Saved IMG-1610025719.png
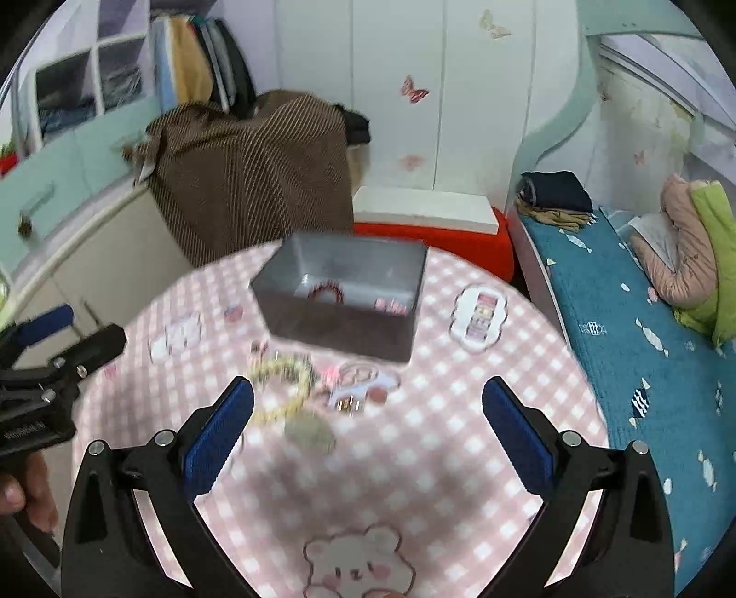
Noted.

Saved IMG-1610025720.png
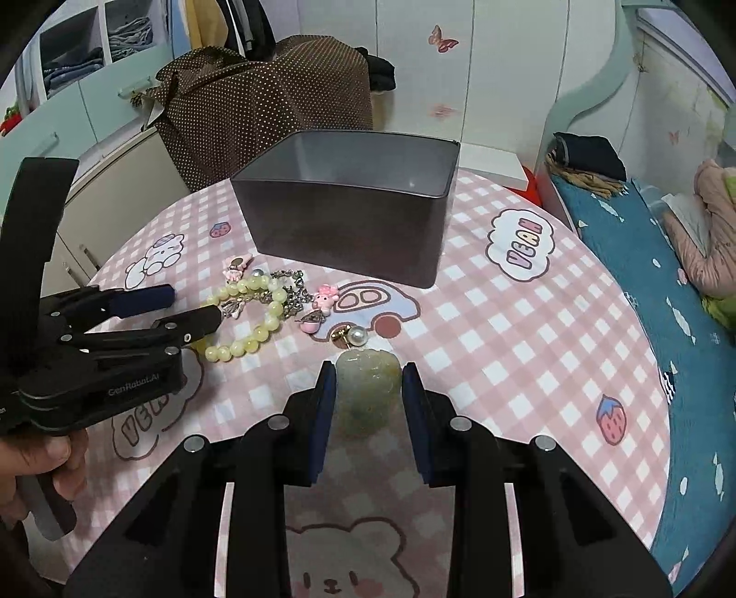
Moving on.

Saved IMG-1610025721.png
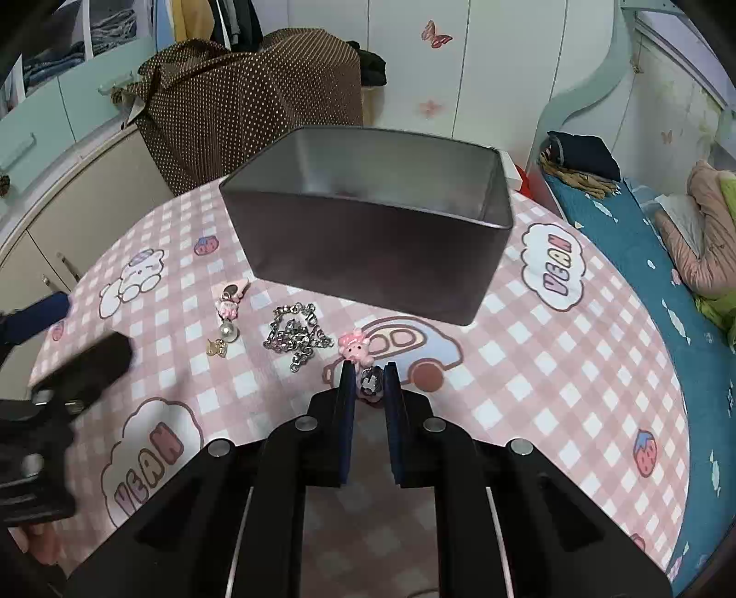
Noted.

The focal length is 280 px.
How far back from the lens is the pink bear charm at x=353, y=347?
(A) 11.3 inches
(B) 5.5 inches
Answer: (B) 5.5 inches
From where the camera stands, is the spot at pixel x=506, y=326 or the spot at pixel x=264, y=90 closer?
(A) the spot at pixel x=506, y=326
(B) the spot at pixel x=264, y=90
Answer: (A) the spot at pixel x=506, y=326
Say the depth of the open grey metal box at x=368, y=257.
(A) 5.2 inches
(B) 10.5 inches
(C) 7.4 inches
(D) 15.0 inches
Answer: (A) 5.2 inches
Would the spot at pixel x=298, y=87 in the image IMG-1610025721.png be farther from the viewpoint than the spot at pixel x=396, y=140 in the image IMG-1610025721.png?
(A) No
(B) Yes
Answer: (B) Yes
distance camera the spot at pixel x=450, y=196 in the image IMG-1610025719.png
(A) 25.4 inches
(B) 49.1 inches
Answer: (B) 49.1 inches
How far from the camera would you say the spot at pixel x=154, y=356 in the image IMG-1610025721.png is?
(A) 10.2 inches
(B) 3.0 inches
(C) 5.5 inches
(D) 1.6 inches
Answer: (C) 5.5 inches
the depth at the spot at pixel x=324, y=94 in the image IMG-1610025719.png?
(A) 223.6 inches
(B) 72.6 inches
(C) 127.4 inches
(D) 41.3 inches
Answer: (D) 41.3 inches
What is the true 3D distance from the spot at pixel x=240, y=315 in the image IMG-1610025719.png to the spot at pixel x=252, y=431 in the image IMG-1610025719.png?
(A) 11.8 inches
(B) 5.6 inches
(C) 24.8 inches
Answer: (B) 5.6 inches
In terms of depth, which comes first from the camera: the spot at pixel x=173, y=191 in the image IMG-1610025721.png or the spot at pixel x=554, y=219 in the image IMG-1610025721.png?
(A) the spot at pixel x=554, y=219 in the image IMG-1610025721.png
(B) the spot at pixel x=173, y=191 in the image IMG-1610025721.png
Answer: (A) the spot at pixel x=554, y=219 in the image IMG-1610025721.png
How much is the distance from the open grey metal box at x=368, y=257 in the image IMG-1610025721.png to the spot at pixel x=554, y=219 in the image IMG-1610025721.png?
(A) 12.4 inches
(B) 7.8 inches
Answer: (B) 7.8 inches
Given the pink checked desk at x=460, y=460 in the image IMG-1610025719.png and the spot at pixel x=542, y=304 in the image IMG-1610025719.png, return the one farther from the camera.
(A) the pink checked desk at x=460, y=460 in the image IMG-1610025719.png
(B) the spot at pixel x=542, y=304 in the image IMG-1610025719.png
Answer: (B) the spot at pixel x=542, y=304 in the image IMG-1610025719.png
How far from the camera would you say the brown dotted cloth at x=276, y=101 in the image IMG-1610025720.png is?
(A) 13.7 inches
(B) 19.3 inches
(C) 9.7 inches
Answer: (B) 19.3 inches
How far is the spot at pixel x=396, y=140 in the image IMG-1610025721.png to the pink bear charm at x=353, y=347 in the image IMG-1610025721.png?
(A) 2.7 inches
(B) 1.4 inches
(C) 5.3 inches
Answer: (C) 5.3 inches
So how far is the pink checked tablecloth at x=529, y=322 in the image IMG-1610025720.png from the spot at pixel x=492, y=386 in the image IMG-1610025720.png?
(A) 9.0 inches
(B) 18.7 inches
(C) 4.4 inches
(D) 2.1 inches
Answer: (D) 2.1 inches
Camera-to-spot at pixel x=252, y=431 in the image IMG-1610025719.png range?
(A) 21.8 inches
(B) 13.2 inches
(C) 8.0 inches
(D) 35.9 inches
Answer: (C) 8.0 inches
